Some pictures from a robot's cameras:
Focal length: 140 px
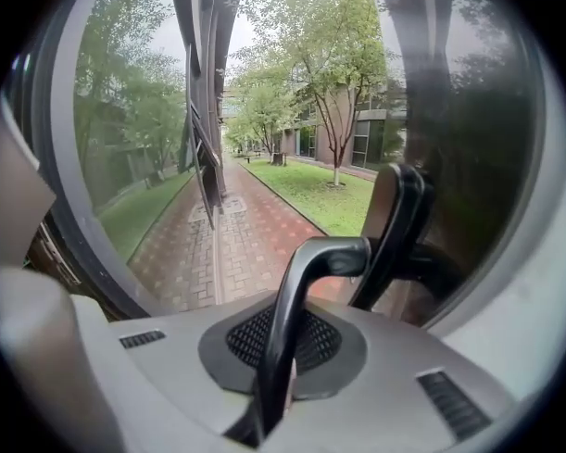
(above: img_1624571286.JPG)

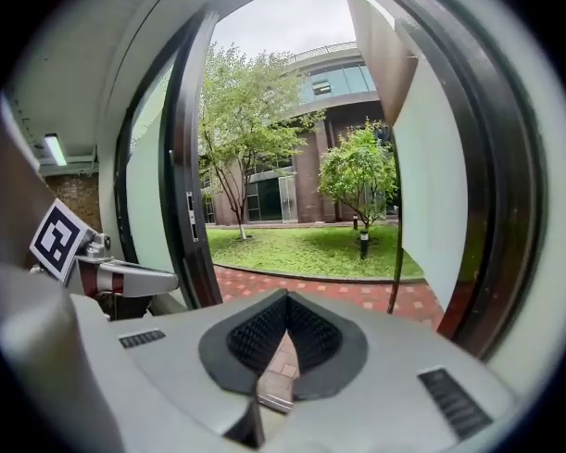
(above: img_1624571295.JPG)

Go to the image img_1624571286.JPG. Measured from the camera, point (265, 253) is 1.74 m away.
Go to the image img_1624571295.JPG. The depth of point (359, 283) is 1.65 m.
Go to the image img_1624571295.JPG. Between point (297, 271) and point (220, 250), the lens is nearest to point (297, 271).
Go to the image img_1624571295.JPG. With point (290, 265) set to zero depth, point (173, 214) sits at -2.14 m.
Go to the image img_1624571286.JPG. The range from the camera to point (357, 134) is 5.59 m.
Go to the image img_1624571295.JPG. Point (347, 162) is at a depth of 2.60 m.
